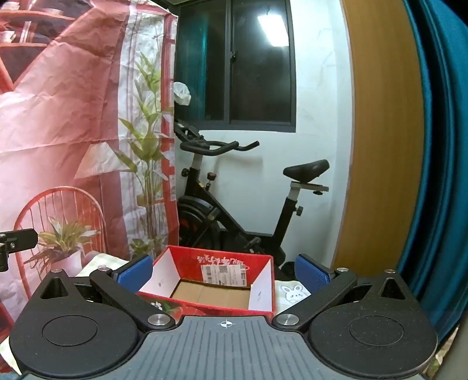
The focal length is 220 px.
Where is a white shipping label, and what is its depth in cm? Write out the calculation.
Pixel: (218, 275)
Opposite edges: (202, 275), (245, 275)
Size in the image = 245 − 202 = 43 px
True size ≈ 13.0 cm
Distance = focal length × true size / size in the image = 220 × 13.0 / 43 = 66.5 cm
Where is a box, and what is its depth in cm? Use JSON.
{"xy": [190, 281], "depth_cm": 65.6}
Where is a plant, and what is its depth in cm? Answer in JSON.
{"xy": [69, 238], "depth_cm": 64.1}
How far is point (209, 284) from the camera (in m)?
0.645
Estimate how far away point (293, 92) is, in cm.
129.4
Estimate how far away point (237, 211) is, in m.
1.553
